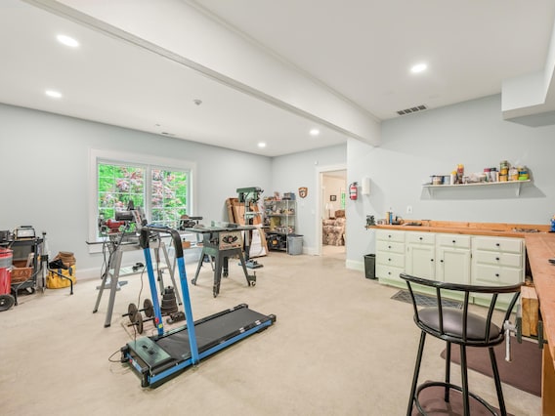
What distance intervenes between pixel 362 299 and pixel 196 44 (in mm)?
3605

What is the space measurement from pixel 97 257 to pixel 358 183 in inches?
208

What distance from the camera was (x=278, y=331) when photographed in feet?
9.06

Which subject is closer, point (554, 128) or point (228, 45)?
point (228, 45)

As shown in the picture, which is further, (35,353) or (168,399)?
(35,353)

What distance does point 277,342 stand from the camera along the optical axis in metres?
2.55

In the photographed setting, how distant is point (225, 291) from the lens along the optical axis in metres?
4.08

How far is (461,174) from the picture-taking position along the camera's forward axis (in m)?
3.99

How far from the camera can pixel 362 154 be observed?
5221 millimetres

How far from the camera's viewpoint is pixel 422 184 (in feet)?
14.4

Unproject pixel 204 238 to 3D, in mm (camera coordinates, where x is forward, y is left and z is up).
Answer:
(4379, 1212, -516)

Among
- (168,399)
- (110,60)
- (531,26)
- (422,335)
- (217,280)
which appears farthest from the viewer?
(217,280)

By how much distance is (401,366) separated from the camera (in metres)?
2.17

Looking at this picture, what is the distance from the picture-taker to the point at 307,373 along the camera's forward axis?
209 centimetres

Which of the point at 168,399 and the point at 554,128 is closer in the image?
the point at 168,399

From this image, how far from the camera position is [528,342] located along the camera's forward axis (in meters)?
2.52

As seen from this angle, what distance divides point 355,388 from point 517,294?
1244 mm

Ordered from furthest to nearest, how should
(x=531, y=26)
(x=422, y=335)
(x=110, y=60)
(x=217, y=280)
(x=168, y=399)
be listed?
1. (x=217, y=280)
2. (x=110, y=60)
3. (x=531, y=26)
4. (x=168, y=399)
5. (x=422, y=335)

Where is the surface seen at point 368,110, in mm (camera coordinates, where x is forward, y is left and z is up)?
(4438, -1569, 1661)

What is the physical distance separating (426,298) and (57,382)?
4.19 m

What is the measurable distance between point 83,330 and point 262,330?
6.33 ft

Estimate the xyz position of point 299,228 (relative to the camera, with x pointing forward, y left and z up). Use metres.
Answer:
(7.53, -0.65, -0.58)

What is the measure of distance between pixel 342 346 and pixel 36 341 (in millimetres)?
3017
